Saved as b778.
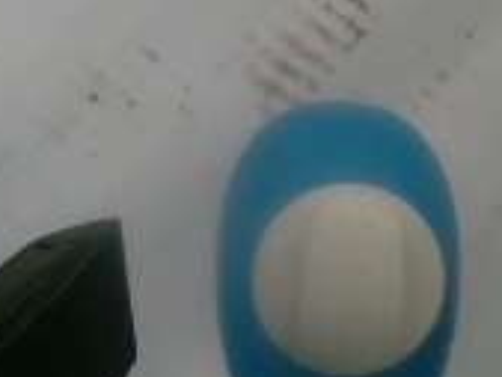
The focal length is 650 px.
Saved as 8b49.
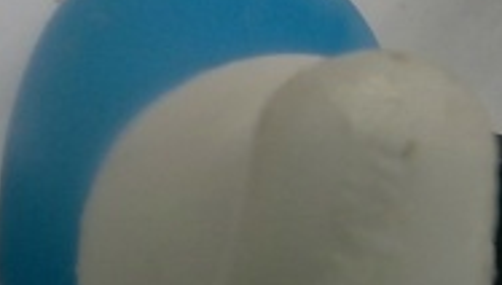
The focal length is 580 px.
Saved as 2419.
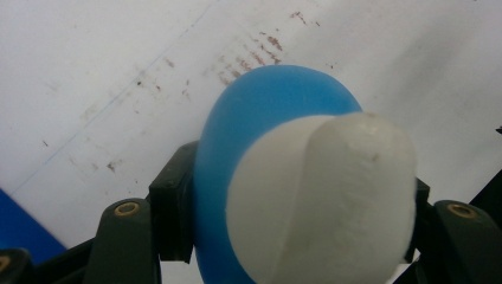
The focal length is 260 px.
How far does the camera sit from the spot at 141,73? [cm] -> about 22.3 cm
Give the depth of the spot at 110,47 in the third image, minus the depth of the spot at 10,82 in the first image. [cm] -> -8.5 cm
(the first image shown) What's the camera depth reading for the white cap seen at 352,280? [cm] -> about 10.1 cm
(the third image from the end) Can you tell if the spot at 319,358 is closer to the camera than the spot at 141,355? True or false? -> true
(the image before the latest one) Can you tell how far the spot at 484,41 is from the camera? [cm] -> about 26.6 cm
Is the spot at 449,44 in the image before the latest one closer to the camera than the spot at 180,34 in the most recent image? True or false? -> false
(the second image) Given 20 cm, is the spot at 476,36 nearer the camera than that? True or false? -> false
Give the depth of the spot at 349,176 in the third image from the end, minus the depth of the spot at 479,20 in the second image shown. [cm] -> -15.1 cm
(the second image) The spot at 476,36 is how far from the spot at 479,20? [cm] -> about 0.7 cm
